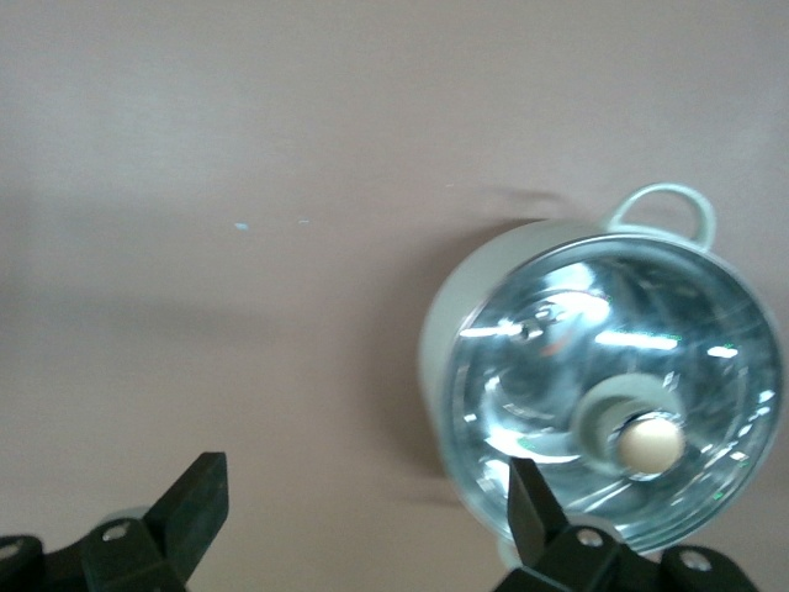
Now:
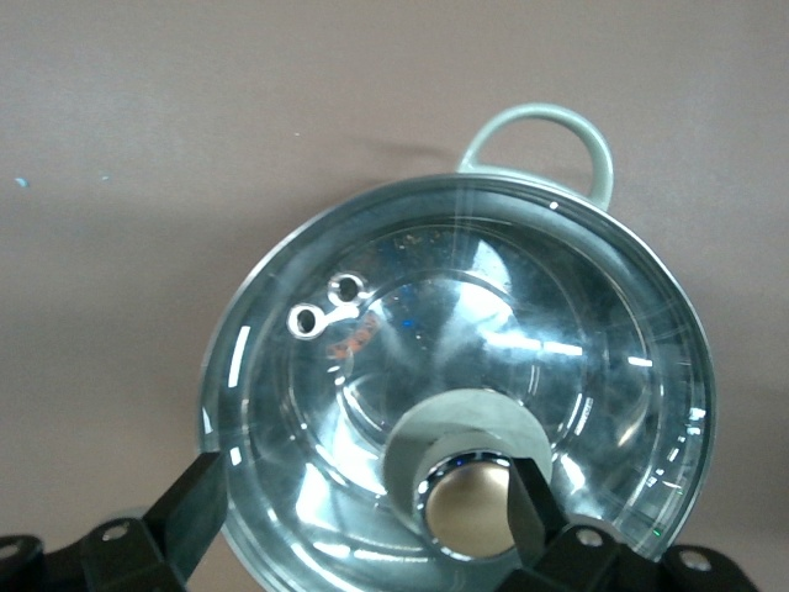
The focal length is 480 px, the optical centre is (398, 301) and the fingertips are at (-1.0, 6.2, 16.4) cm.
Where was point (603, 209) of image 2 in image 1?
[708, 251]
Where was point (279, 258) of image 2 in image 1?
[502, 286]
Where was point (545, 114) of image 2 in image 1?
[669, 189]
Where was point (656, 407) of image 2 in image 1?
[734, 390]
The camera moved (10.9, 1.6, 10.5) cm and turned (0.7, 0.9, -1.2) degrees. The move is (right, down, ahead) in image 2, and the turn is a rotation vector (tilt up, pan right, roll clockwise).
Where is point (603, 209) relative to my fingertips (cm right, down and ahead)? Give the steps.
In image 1: (708, 251)
Lens distortion: small
Corrected for the turn = (708, 251) rotated by (-0.7, -0.9, 1.2) degrees = (698, 264)
Shift in x = 698 - 603 = 95 px
Pixels from centre = 698 - 398 = 300 px
Depth = (focal length · move right - pixels from centre · move ahead) / shift = (480 · 10.9 - 300 · 10.5) / 95 = (5232 - 3150) / 95 = 2082 / 95 = 21.9 cm
Right of the camera = (x - centre x) · depth / focal length = (603 - 398) · 21.9 / 480 = 9.4 cm
Down from the camera = (y - centre y) · depth / focal length = (209 - 301) · 21.9 / 480 = -4.2 cm
Offset = (right, down, depth) - fingertips = (9.4, -4.2, 21.9) - (-1.0, 6.2, 16.4) = (10.4, -10.4, 5.5) cm
Is that point where the fingertips would close? no
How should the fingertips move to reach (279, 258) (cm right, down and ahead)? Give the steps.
In image 1: (502, 286)
Lens distortion: small
Corrected for the turn = (502, 286) rotated by (-0.7, -0.9, 1.2) degrees = (494, 294)
Shift in x = 494 - 279 = 215 px
Pixels from centre = 494 - 398 = 96 px
Depth = (focal length · move right - pixels from centre · move ahead) / shift = (480 · 10.9 - 96 · 10.5) / 215 = (5232 - 1008) / 215 = 4224 / 215 = 19.6 cm
Right of the camera = (x - centre x) · depth / focal length = (279 - 398) · 19.6 / 480 = -4.9 cm
Down from the camera = (y - centre y) · depth / focal length = (258 - 301) · 19.6 / 480 = -1.8 cm
Offset = (right, down, depth) - fingertips = (-4.9, -1.8, 19.6) - (-1.0, 6.2, 16.4) = (-3.9, -8.0, 3.2) cm
Is that point where the fingertips would close? no
